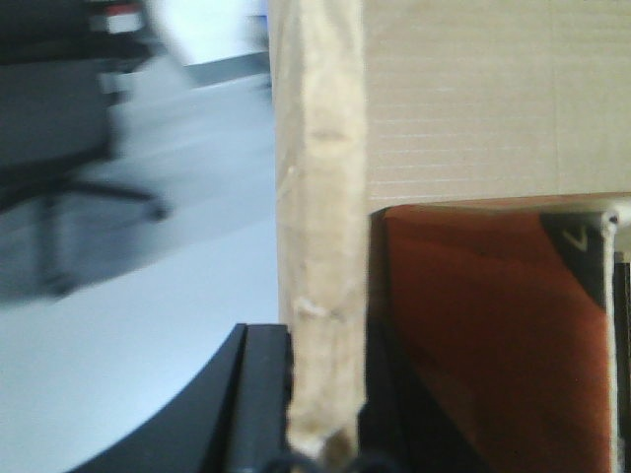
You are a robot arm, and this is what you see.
Please estimate how far the surface at (461, 286) lies from the surface at (207, 208). In cm, please. Format: JSON Answer: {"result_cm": 112.9}
Checking: how far is the office chair @ (49, 148) from my camera right now, in cm? Format: JSON Answer: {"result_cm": 100.3}
how far away is the surface at (561, 182) from the office chair @ (49, 148)
In cm, please. Format: JSON Answer: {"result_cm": 99.6}
Please verify whether the lens is less than 20cm from the surface at (333, 452). Format: JSON Answer: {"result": true}
Compared with the surface at (372, 414), is the surface at (512, 249) closer to the camera? Format: JSON Answer: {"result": false}
Measure the surface at (512, 282) to the surface at (333, 452), straight line. In cm, please. Format: JSON Answer: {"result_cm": 8.6}
Hey, which is nearer the camera, the surface at (207, 208) or the surface at (461, 286)? Format: JSON Answer: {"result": "surface at (461, 286)"}
